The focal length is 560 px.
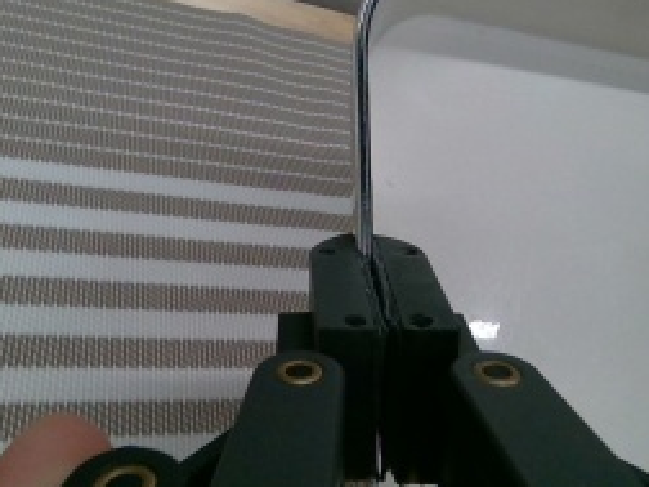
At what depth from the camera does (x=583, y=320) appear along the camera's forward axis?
6.15 inches

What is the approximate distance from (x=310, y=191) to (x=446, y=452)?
203mm

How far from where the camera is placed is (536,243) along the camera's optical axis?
162 mm

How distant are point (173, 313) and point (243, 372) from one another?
3.3 cm

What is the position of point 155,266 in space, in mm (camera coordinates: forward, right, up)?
(210, -64, -9)

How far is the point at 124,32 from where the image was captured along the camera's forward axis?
0.298m

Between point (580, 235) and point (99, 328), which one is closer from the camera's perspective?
point (580, 235)

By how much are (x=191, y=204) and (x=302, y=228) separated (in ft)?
0.163

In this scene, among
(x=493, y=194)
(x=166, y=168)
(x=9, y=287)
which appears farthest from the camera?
(x=166, y=168)

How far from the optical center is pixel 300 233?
0.250 m

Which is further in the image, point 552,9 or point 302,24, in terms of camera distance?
point 302,24

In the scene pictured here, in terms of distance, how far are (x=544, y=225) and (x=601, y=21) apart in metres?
0.069

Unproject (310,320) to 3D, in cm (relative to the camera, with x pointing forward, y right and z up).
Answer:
(8.8, -0.2, -1.2)

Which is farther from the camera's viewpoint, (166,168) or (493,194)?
(166,168)

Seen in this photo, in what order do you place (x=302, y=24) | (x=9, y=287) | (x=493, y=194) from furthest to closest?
(x=302, y=24) → (x=9, y=287) → (x=493, y=194)

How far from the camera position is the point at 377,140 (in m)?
0.156

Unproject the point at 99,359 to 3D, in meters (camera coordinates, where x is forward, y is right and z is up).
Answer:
(0.180, -0.073, -0.038)

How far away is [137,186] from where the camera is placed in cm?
23.2

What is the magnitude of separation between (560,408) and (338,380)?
2.6 centimetres

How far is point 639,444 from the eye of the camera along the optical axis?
0.144 meters

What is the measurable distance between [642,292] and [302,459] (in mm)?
145

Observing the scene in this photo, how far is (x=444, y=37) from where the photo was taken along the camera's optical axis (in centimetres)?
17.3

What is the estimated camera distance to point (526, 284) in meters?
0.156
